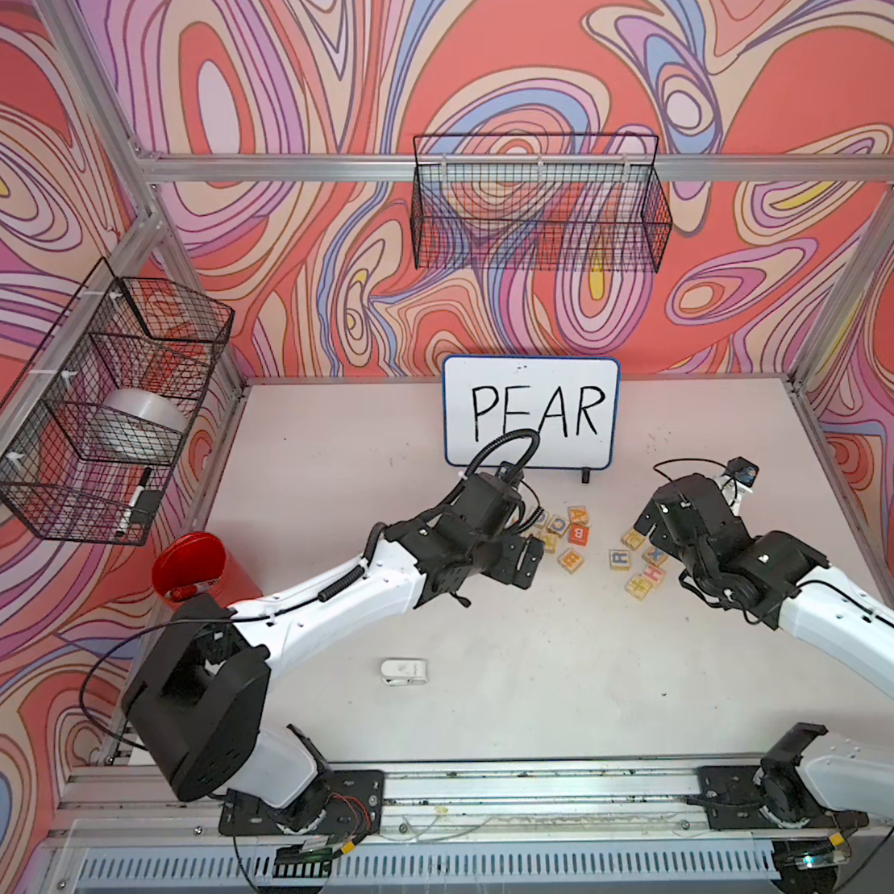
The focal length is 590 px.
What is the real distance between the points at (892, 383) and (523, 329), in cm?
64.7
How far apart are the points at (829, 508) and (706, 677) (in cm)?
40.6
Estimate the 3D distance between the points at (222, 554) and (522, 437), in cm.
46.0
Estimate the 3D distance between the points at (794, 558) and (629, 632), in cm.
38.9
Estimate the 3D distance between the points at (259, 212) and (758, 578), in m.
0.922
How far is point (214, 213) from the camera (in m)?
0.978
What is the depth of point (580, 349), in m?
1.220
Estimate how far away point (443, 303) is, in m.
1.129
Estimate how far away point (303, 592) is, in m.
0.501
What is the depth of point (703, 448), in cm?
111.3
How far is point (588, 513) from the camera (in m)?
1.015
